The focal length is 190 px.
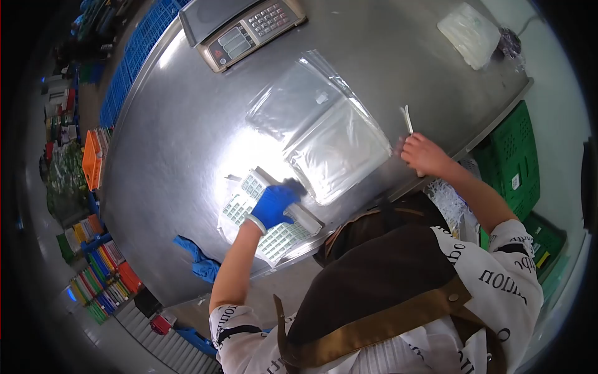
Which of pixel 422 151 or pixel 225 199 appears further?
pixel 225 199

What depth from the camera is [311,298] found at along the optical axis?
248mm

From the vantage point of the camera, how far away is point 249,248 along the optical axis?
1.249ft

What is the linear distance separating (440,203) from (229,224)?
1.006m

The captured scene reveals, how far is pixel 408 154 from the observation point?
1.335ft

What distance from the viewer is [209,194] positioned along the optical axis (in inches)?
22.54

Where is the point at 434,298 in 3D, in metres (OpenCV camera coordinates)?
(0.143, 0.123, 0.147)

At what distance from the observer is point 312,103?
0.451 metres

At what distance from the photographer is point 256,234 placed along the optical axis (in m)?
0.402

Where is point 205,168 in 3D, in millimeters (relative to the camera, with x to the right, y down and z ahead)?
(-313, -57, 549)

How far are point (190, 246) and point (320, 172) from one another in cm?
57.5

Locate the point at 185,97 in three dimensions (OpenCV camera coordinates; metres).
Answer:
(-0.384, -0.287, 0.487)

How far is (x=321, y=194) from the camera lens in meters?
0.503

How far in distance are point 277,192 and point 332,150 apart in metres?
0.174

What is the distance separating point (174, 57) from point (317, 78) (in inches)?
21.05

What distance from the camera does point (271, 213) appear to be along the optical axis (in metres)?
0.436

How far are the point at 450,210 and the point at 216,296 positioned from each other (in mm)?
1069

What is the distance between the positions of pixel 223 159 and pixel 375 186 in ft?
1.469

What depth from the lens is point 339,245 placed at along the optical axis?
0.384m

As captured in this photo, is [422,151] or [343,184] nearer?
[422,151]
